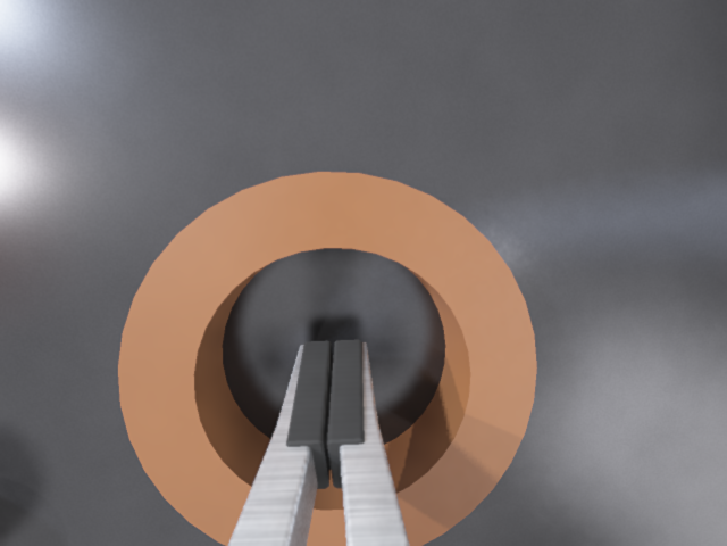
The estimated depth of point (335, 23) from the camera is 10.9 centimetres.
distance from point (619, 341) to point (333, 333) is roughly 10.3 centimetres
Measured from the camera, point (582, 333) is 12.9 centimetres away.
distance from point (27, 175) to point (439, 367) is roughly 14.3 centimetres
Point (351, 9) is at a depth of 10.9 centimetres.
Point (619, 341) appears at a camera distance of 13.0 centimetres.
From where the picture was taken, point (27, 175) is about 10.9 centimetres away.
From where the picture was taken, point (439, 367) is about 12.7 centimetres away.
